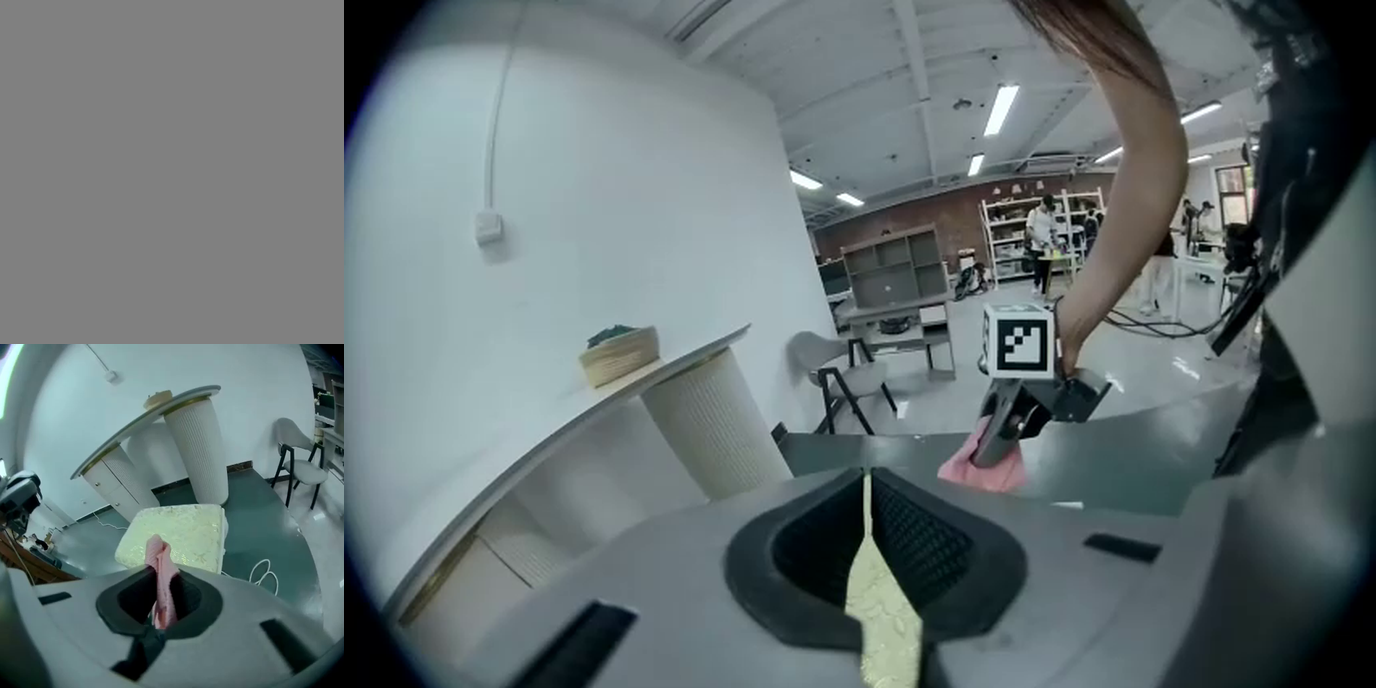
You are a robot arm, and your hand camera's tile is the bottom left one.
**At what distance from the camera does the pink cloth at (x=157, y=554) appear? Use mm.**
109

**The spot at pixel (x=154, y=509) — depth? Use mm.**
395

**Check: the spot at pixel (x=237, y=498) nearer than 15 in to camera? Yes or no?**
no

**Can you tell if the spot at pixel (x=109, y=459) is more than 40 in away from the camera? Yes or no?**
no

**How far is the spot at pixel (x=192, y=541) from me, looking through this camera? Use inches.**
9.8

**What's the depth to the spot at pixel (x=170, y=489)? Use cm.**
125.8

